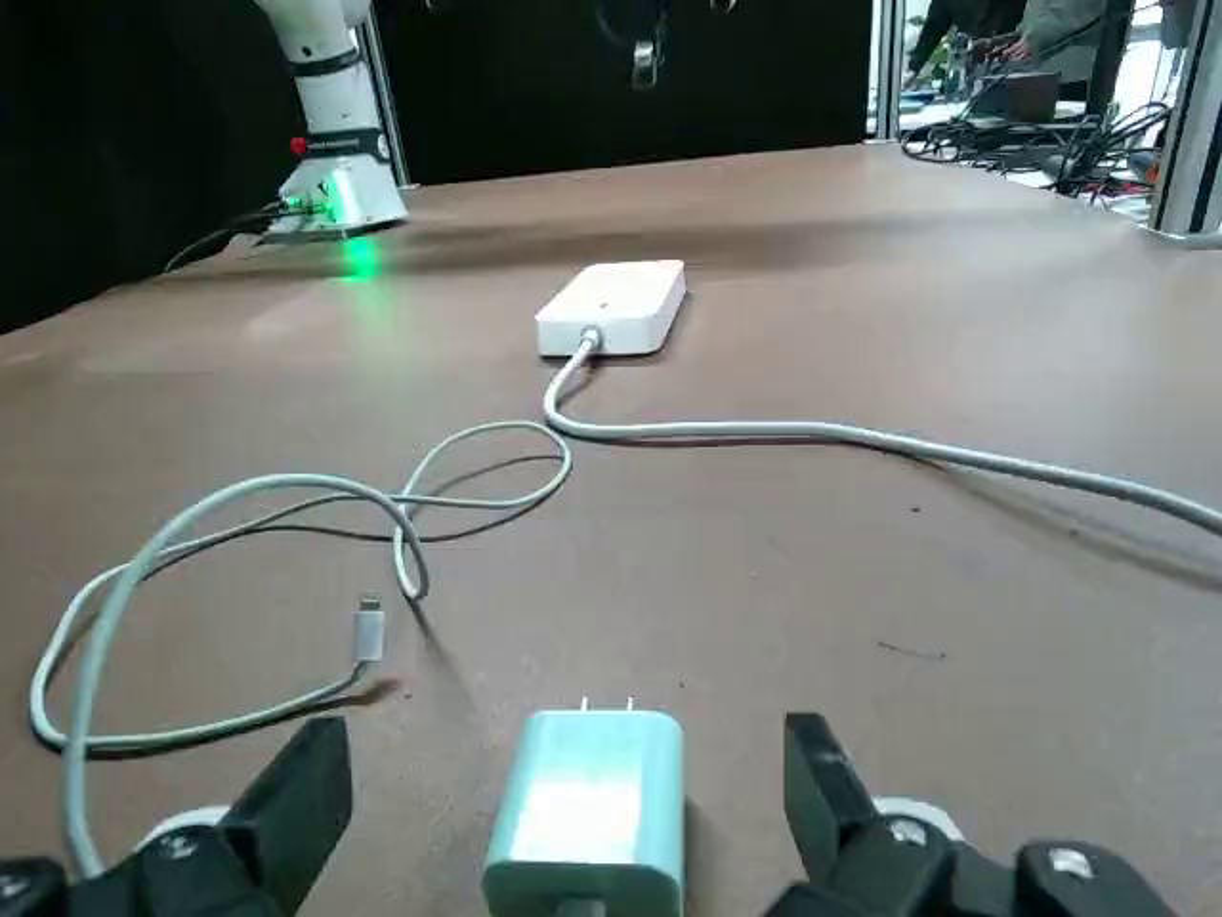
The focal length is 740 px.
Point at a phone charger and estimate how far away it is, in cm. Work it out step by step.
Position in the image: (587, 814)
Edges: (499, 808), (684, 808)
Span in the image = 684 − 499 = 185 px
Real span ≈ 4.2 cm
Distance = focal length × real span ÷ span in the image = 740 × 4.2 ÷ 185 = 16.8 cm
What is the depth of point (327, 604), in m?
0.283
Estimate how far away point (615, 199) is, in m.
1.260
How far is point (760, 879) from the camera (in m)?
0.171
